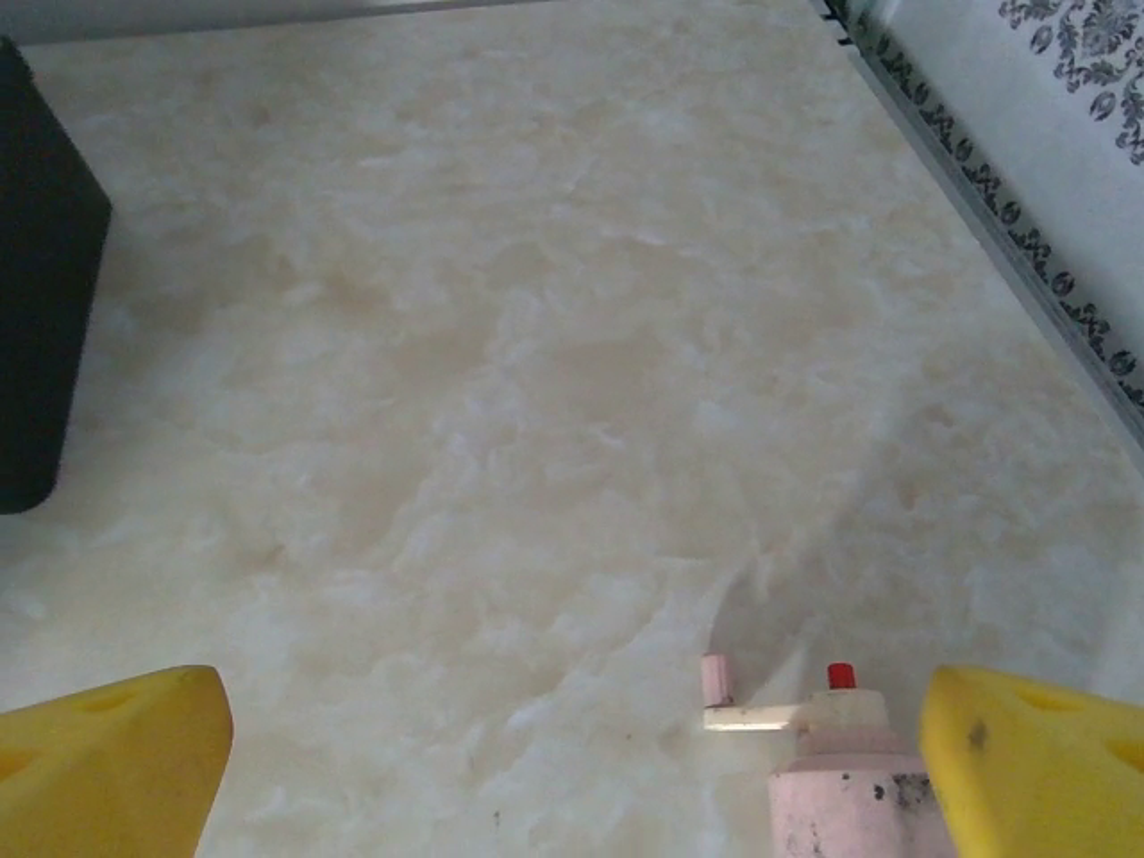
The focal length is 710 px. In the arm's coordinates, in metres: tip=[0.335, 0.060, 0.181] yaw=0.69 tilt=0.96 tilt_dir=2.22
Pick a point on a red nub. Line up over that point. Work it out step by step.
Red nub: at (841, 676)
Going straight down, the gripper lands at: (549, 781)
Error right in the image ≈ 0.099 m
Error up in the image ≈ 0.030 m
Image right, in the arm's axes = (cos(yaw), sin(yaw)) = (cos(0.69), sin(0.69)) = (0.771, 0.637)
Image up, in the arm's axes = (-sin(yaw), cos(yaw)) = (-0.637, 0.771)
Move = error right · image right + error up · image up = 0.099 · (0.771, 0.637) + 0.030 · (-0.637, 0.771) = (0.057, 0.086) m
Goal = tip + move = (0.335, 0.060) + (0.057, 0.086) = (0.392, 0.146) m
Length of the move = √(0.057² + 0.086²) = 0.103 m
Lined up to begin with (within 0.02 m)? 0.103 ≥ 0.02, so no
